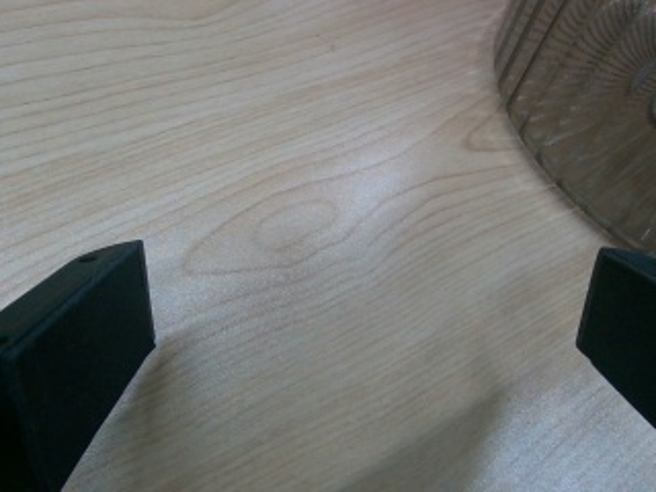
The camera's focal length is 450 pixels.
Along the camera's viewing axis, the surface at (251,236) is 4.7 in out.
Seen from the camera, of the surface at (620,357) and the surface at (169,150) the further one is the surface at (169,150).
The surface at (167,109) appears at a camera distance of 5.4 in.
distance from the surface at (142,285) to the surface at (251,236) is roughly 1.6 in
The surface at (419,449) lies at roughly 3.8 in from the camera.
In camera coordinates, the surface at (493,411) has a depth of 4.1 in.
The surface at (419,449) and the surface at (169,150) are 4.1 in apart.
